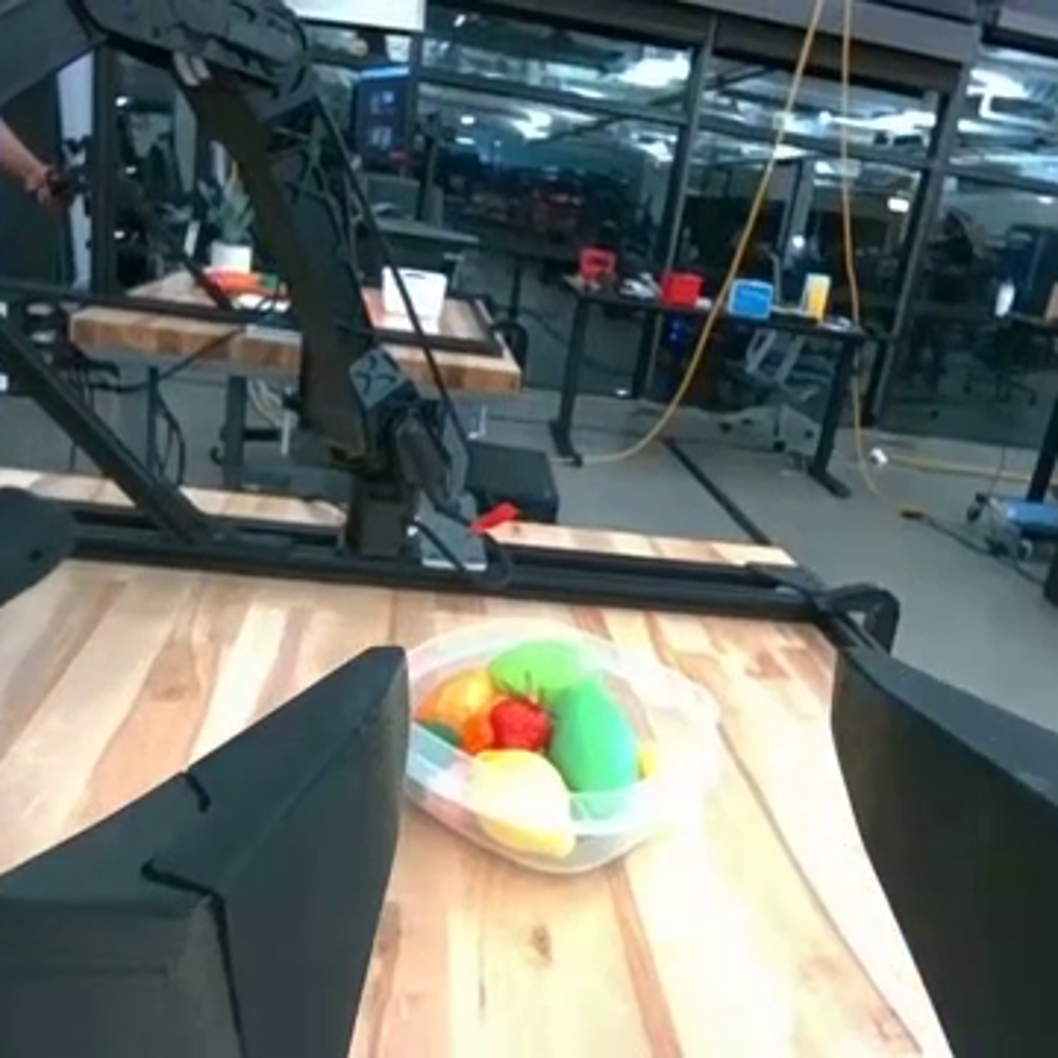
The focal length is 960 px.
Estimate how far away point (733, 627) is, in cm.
76.3
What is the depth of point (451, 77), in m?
4.31
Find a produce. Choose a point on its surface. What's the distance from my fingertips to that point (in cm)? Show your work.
Where the fingertips would meet: at (653, 688), depth: about 10.9 cm
Produce: at (518, 792), depth: about 43.6 cm
Ahead = object depth - fingertip depth = 43.6 - 10.9 = 32.7 cm
Right of the fingertips: about -2.9 cm
Down from the fingertips: about 10.3 cm
Total distance = sqrt(ahead^2 + right^2 + down^2) = sqrt(32.7^2 + (-2.9)^2 + 10.3^2) = 34.4 cm
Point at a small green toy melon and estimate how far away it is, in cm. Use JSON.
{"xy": [539, 665], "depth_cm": 53.8}
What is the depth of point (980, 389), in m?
4.88
